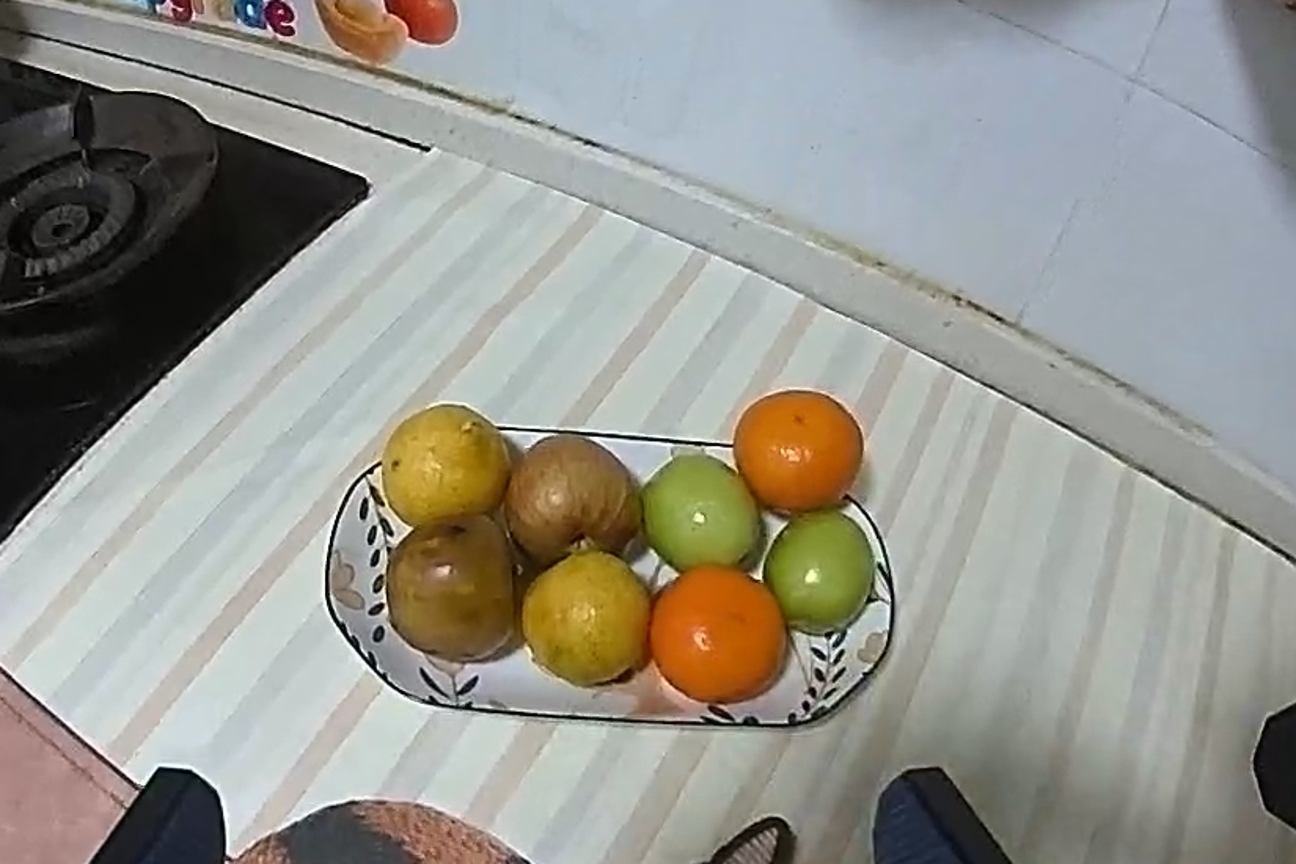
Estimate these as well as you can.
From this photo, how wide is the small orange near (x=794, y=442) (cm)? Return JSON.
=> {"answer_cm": 6.5}
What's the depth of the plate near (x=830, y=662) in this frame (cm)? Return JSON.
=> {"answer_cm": 45.3}
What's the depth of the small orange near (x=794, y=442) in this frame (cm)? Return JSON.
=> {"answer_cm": 45.1}
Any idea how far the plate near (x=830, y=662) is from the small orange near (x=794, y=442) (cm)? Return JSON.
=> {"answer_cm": 10.9}
